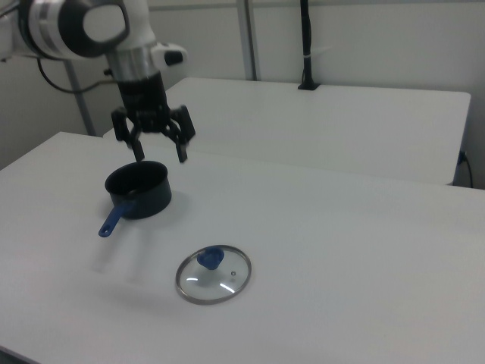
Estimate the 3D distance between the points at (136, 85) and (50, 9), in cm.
17.2
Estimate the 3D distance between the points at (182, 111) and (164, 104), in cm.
3.4
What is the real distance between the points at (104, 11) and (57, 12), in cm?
6.2
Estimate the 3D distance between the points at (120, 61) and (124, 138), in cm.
17.1
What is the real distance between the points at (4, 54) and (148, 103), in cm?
22.2
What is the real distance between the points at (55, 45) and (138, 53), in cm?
12.7
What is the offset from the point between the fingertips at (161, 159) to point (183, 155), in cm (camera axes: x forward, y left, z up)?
-3.1, -4.5, 0.7
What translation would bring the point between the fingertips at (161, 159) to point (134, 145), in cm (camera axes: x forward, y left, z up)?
-1.0, 4.9, 2.5
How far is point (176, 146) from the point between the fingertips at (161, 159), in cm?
5.8
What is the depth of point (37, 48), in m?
0.683
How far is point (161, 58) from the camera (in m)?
0.758
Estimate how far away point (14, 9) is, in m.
0.676
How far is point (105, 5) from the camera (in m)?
0.647
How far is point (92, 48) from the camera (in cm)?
65.2
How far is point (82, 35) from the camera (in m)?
0.634
